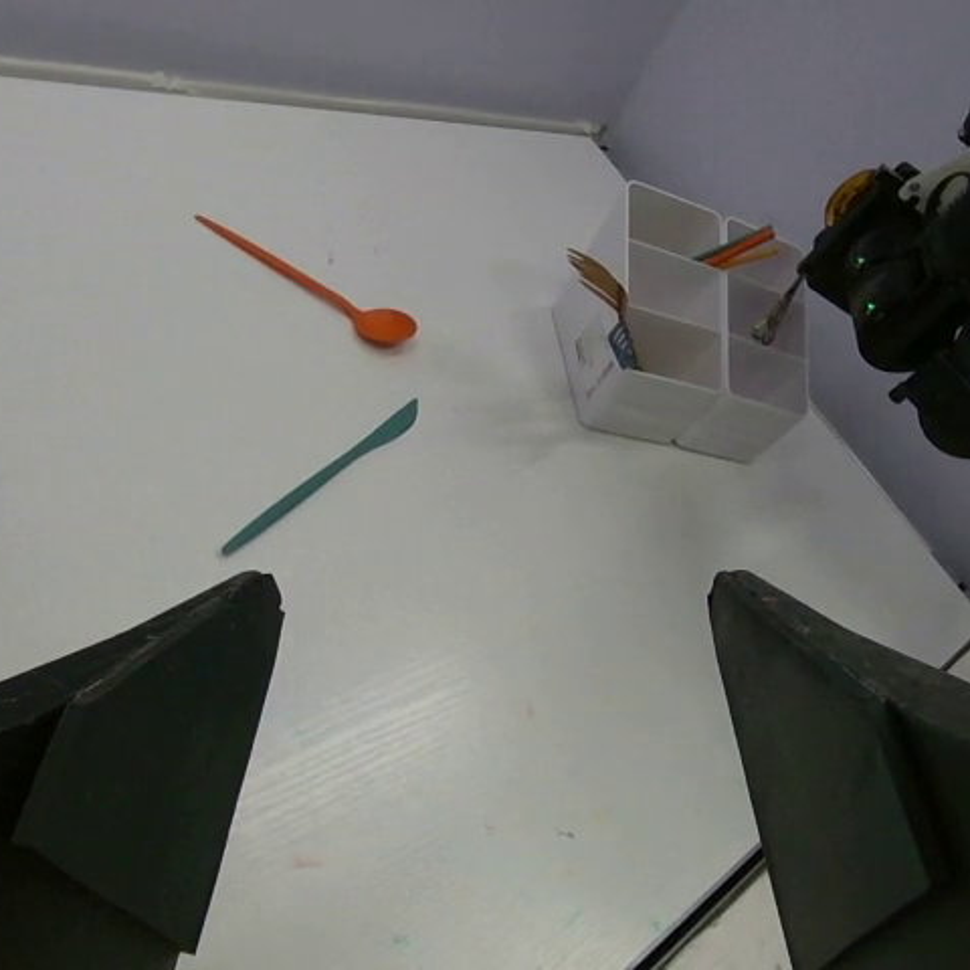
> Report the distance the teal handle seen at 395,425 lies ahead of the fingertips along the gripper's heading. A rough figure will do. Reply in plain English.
Depth-wise, along the approach, the teal handle seen at 395,425 lies in front of the fingers by 0.30 m.
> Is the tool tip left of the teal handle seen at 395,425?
no
